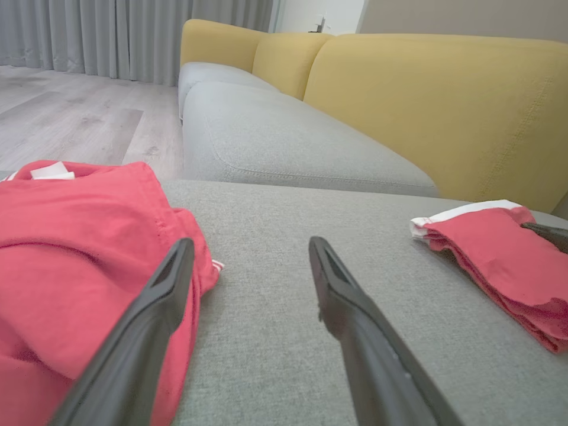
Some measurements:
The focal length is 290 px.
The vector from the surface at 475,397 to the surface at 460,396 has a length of 1.1 centimeters.
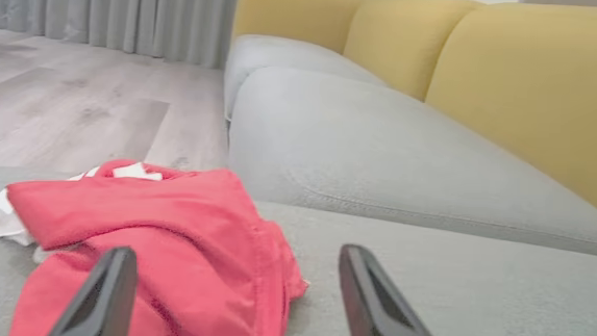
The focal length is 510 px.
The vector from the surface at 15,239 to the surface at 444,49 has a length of 162.5 centimeters.
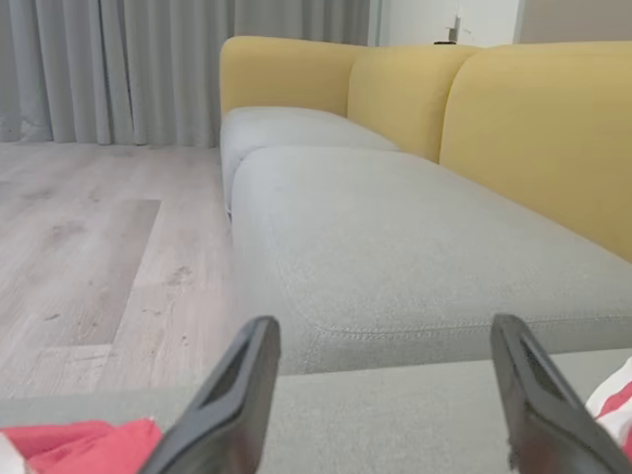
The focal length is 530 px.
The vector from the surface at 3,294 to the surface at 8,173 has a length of 145.5 centimeters.
